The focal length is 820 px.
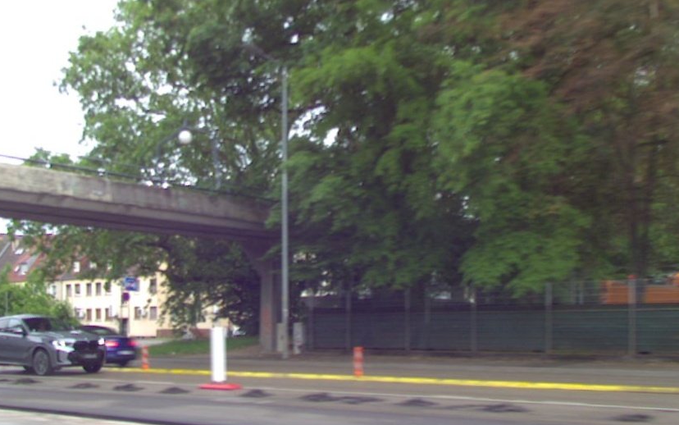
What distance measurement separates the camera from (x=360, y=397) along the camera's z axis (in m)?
14.3

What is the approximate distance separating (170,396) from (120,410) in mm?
2314

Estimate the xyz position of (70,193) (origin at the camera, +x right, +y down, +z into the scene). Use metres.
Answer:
(-7.86, -0.58, 23.37)

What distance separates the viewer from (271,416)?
11.8 meters

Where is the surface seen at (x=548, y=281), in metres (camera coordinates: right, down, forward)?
(6.77, 2.29, 28.05)

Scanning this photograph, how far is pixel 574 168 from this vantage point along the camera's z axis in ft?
103

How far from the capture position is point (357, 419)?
11.2m

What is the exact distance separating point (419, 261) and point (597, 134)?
8168mm

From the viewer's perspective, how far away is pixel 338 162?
29.1 metres

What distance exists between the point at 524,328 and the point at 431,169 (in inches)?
234

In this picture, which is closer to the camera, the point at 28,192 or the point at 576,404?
the point at 576,404

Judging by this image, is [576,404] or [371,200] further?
[371,200]

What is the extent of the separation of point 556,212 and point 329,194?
282 inches

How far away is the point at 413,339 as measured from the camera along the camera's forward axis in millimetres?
29460

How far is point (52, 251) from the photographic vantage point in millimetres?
40071

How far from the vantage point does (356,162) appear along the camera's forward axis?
27.5m

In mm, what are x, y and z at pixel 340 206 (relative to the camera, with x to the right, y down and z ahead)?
(-5, -161, 26779)

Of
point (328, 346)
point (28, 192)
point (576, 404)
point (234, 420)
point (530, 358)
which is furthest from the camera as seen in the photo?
point (328, 346)

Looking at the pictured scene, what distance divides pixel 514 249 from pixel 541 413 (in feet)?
47.6

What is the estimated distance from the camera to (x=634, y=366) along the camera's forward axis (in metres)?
22.6

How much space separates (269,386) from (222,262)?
35.3m

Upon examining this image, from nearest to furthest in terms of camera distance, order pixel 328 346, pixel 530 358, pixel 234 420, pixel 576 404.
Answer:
pixel 234 420, pixel 576 404, pixel 530 358, pixel 328 346
